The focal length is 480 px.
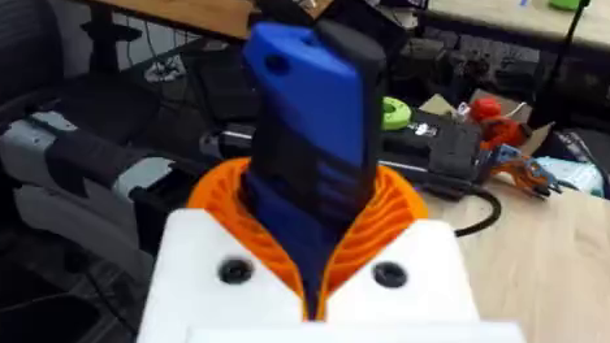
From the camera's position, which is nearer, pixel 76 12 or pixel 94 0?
pixel 94 0

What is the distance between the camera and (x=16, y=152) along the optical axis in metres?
0.44

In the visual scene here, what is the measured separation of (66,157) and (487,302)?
509 millimetres

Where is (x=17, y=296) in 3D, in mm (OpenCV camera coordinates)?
(-851, 371, 1418)

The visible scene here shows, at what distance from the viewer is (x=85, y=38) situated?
207.7cm

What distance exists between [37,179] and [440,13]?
192.8 cm

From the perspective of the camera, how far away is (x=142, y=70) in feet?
7.96

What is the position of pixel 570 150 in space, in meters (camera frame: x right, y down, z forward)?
(0.559, -0.046, 1.009)

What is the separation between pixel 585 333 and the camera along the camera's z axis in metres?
0.59

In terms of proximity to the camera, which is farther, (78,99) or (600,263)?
(78,99)

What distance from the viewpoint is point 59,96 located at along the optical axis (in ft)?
4.97

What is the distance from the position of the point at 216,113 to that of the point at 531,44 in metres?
1.61

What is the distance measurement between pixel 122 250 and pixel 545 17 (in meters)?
2.20

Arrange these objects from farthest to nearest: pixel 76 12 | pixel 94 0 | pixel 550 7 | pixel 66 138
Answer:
pixel 550 7 → pixel 76 12 → pixel 94 0 → pixel 66 138

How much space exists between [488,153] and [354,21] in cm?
46.4

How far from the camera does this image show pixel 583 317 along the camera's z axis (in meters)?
0.60

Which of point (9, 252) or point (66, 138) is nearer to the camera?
point (66, 138)

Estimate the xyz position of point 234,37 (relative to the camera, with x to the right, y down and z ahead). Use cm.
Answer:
(-20.7, -39.6, 137.2)

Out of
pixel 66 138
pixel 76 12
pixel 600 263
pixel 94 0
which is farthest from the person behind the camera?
pixel 76 12

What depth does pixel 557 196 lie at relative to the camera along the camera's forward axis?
2.682ft

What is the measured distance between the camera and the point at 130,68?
239.4 centimetres

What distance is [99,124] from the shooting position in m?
1.42

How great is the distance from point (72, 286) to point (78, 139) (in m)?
1.20
